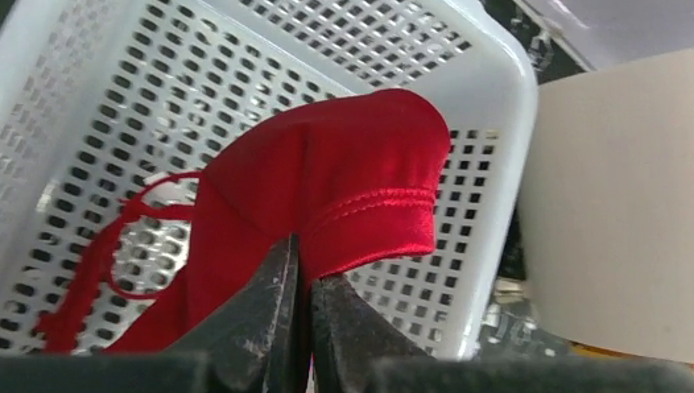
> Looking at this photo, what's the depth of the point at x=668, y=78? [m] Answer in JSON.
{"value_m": 0.304}
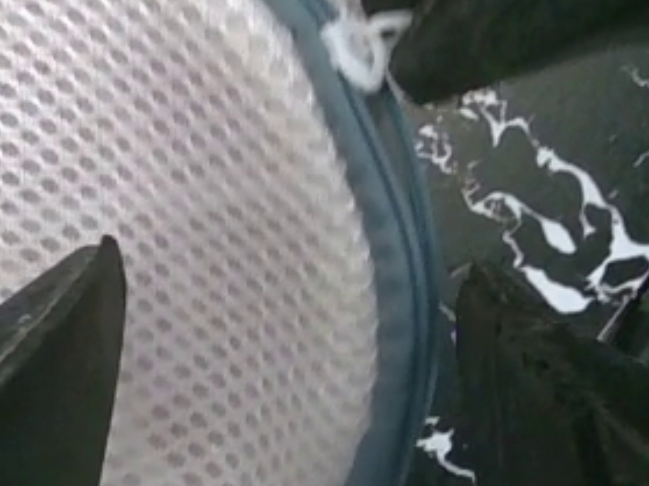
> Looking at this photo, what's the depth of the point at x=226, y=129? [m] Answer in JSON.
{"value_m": 0.136}
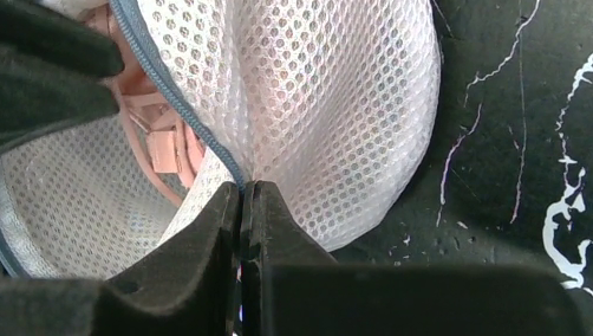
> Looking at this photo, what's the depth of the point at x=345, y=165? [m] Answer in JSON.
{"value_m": 0.184}
